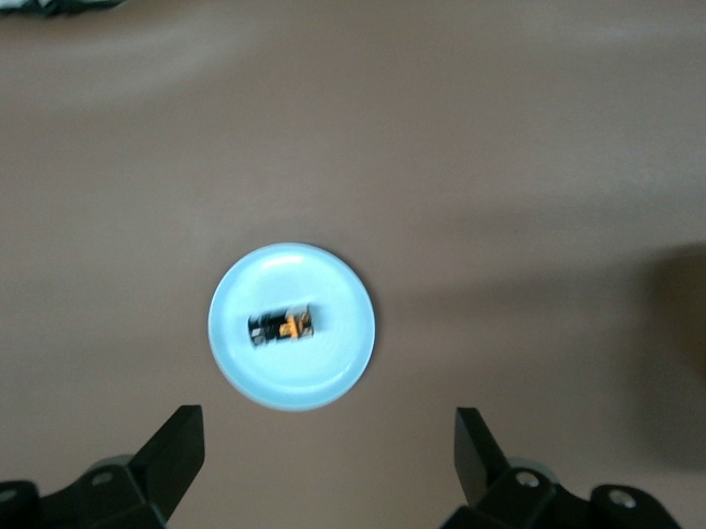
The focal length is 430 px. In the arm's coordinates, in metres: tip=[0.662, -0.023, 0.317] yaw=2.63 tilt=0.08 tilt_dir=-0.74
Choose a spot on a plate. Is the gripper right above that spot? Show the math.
Plate: pixel (331, 369)
Spot straight below the gripper: (368, 306)
Offset right in the image ≈ -0.043 m
Offset up in the image ≈ -0.072 m
Image right, in the arm's axes = (cos(yaw), sin(yaw)) = (cos(2.63), sin(2.63)) = (-0.872, 0.490)
Image up, in the arm's axes = (-sin(yaw), cos(yaw)) = (-0.490, -0.872)
Move = offset right × image right + offset up × image up = -0.043 × (-0.872, 0.490) + (-0.072) × (-0.490, -0.872) = (0.073, 0.042) m
Target = tip + move = (0.662, -0.023) + (0.073, 0.042) = (0.735, 0.019) m
Distance to move = √(0.073² + 0.042²) = 0.084 m
Lined up (within 0.02 m)? 0.084 ≥ 0.02, so no
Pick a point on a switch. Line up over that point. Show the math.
Switch: pixel (281, 326)
Spot straight below the gripper: (368, 306)
Offset right in the image ≈ -0.091 m
Offset up in the image ≈ -0.016 m
Image right, in the arm's axes = (cos(yaw), sin(yaw)) = (cos(2.63), sin(2.63)) = (-0.872, 0.490)
Image up, in the arm's axes = (-sin(yaw), cos(yaw)) = (-0.490, -0.872)
Move = offset right × image right + offset up × image up = -0.091 × (-0.872, 0.490) + (-0.016) × (-0.490, -0.872) = (0.087, -0.031) m
Target = tip + move = (0.662, -0.023) + (0.087, -0.031) = (0.749, -0.054) m
Distance to move = √(0.087² + (-0.031)²) = 0.092 m
Already lined up (within 0.02 m)? 0.092 ≥ 0.02, so no
